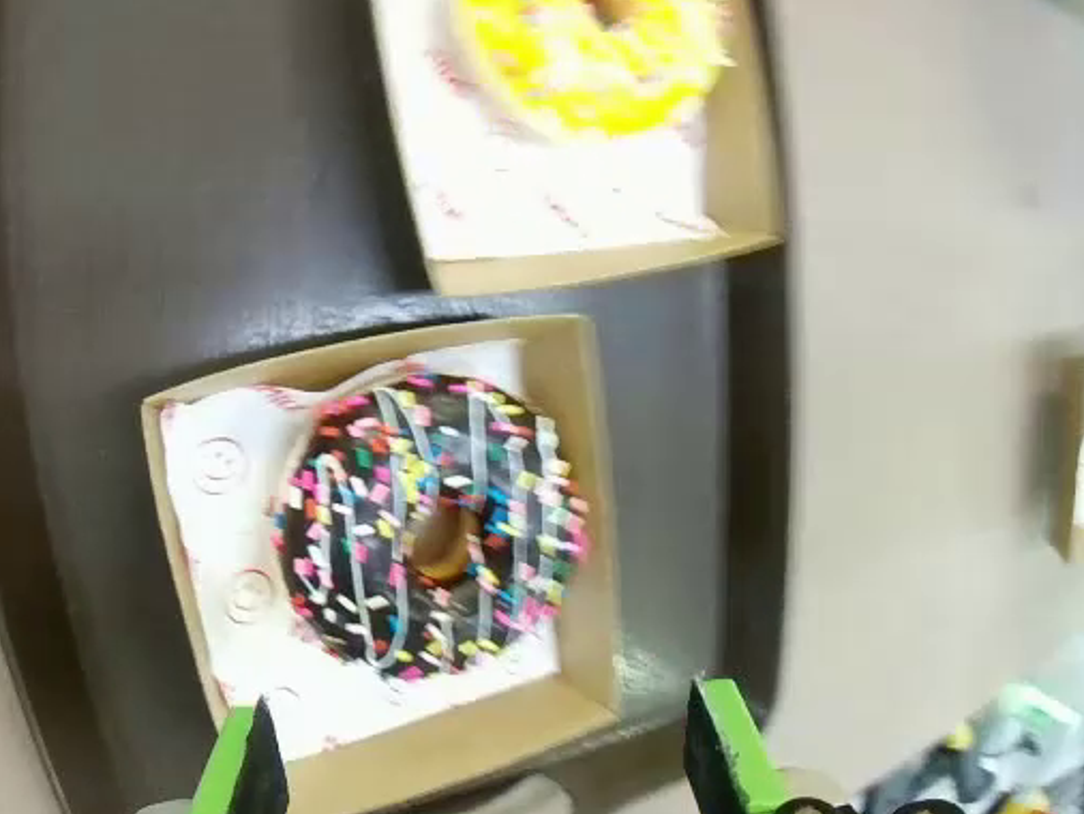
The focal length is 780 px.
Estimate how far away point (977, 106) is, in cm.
33.4
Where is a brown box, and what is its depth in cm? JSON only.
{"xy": [1078, 540], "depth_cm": 43.4}
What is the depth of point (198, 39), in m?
0.203
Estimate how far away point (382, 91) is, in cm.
22.7
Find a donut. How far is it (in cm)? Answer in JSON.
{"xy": [429, 513], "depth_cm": 23.1}
